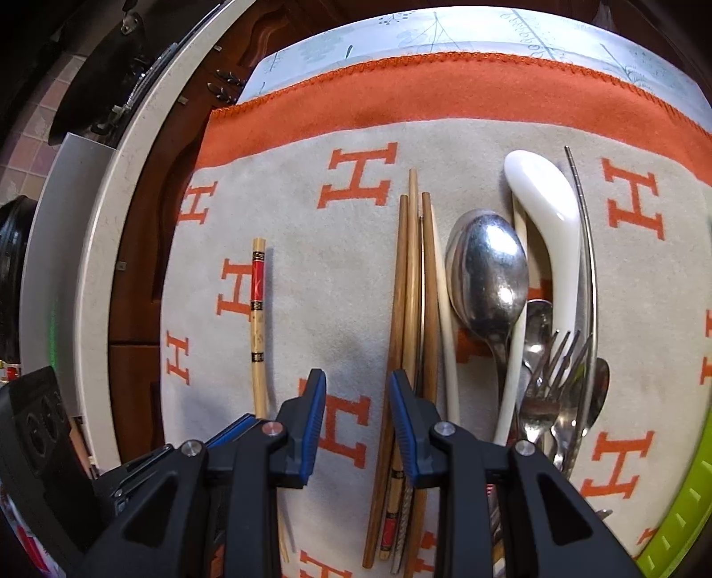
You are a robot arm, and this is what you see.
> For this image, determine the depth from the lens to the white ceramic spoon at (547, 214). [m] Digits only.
0.090
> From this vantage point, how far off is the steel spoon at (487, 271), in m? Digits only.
0.108
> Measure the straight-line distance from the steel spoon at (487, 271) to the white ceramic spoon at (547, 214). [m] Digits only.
0.039
